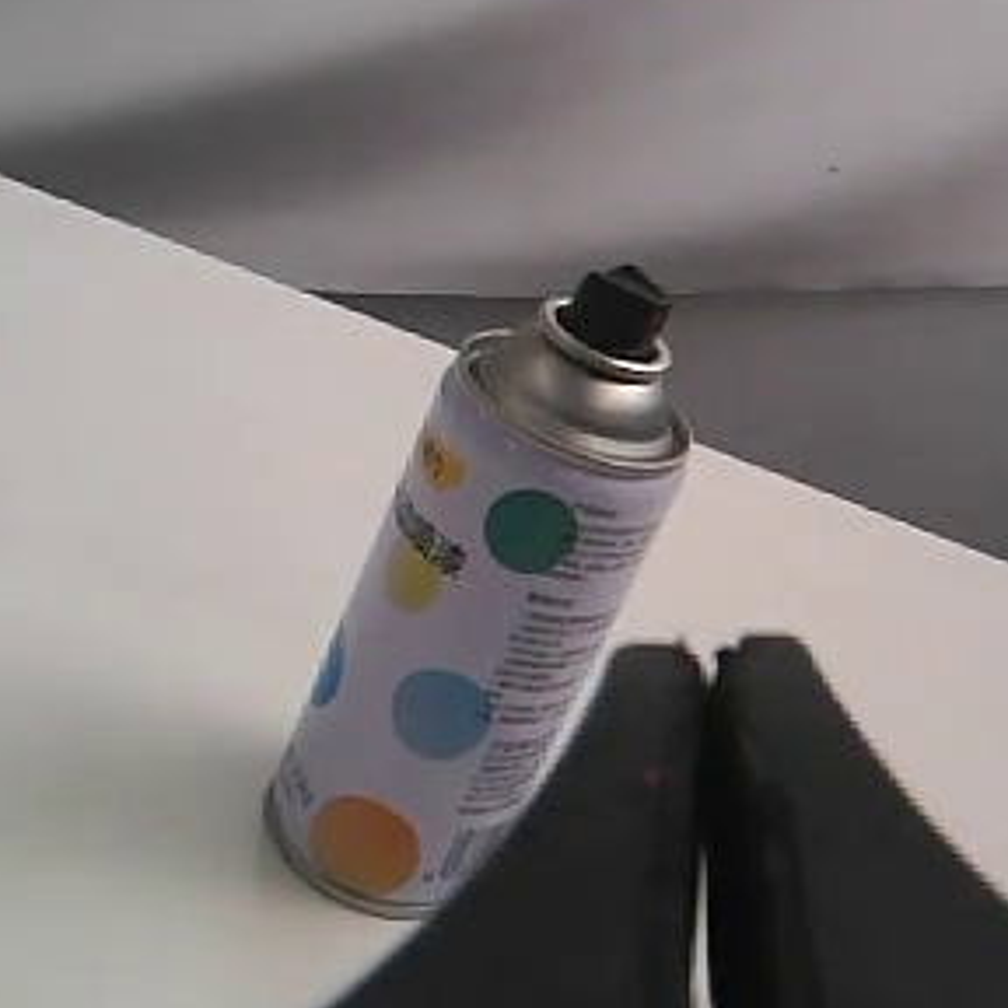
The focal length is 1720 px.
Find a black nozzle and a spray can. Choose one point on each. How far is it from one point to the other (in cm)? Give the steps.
Black nozzle: at (617, 313), depth ≈ 37.8 cm
Spray can: at (533, 495), depth ≈ 36.9 cm
Offset across the image ≈ 4.3 cm
Depth offset = 37.8 - 36.9 = 0.9 cm
Total distance = √(offset across the image² + depth offset²) = √(4.3² + 0.9²) = 4.4 cm
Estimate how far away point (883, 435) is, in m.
1.03
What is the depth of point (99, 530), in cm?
49.9
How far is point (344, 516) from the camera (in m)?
0.56
